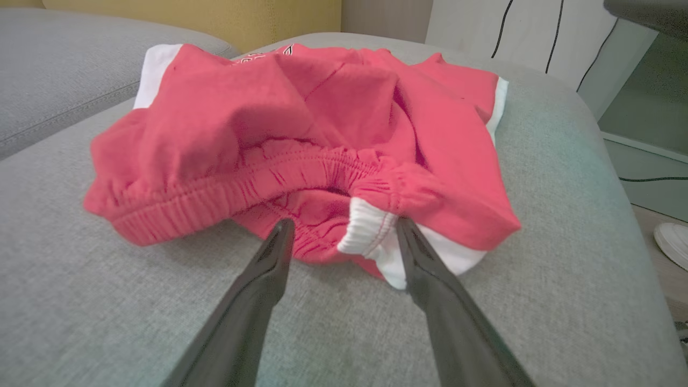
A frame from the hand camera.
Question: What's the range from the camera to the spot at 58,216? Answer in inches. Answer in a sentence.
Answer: From where the picture was taken, the spot at 58,216 is about 5.3 inches away.

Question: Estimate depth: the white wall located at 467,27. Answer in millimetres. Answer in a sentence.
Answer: The white wall located at 467,27 lies at roughly 831 millimetres from the camera.

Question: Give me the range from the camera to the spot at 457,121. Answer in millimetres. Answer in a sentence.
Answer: The range from the camera to the spot at 457,121 is 159 millimetres.

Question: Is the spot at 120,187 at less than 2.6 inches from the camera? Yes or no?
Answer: no

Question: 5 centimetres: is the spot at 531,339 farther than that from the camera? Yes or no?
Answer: yes

